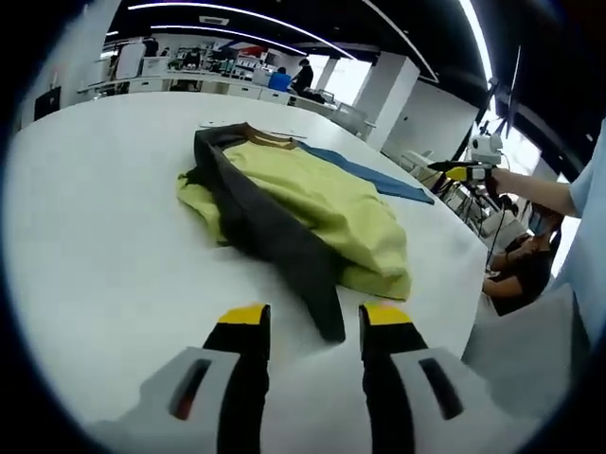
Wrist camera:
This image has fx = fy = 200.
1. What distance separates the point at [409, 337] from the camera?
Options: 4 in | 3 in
3 in
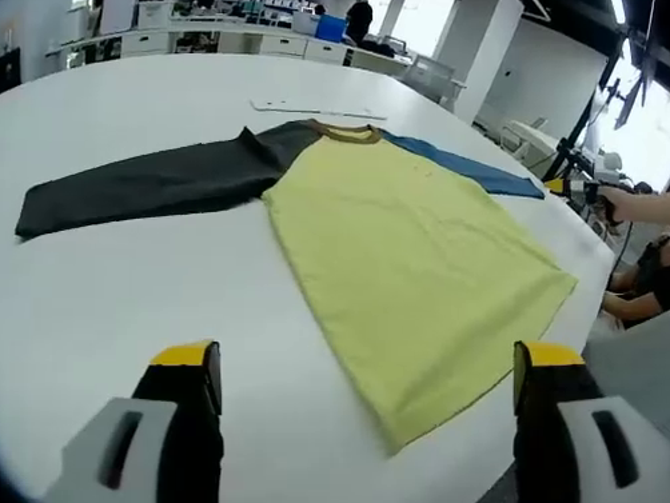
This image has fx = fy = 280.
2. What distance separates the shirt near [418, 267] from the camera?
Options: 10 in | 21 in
10 in
